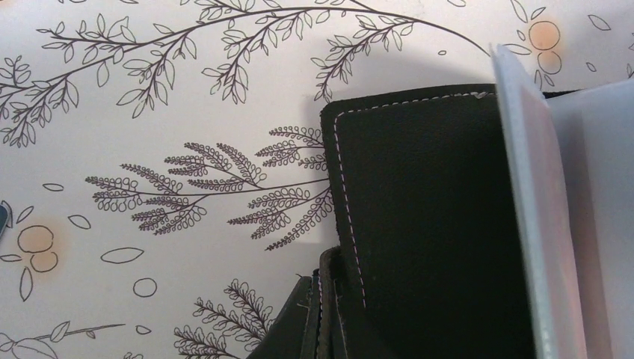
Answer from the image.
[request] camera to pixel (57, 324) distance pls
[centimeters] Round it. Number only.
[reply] 9
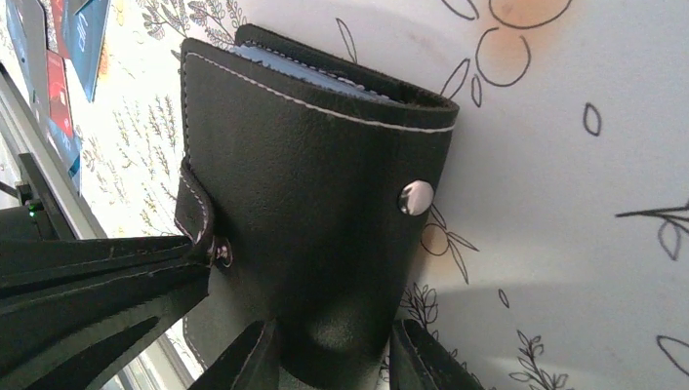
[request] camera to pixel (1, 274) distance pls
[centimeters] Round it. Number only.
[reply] 7
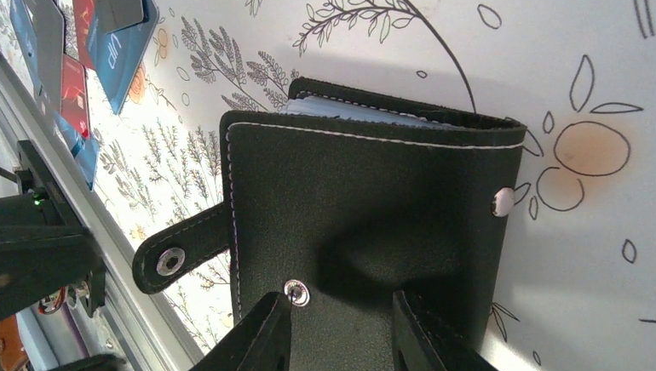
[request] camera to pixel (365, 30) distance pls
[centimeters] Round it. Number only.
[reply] 10
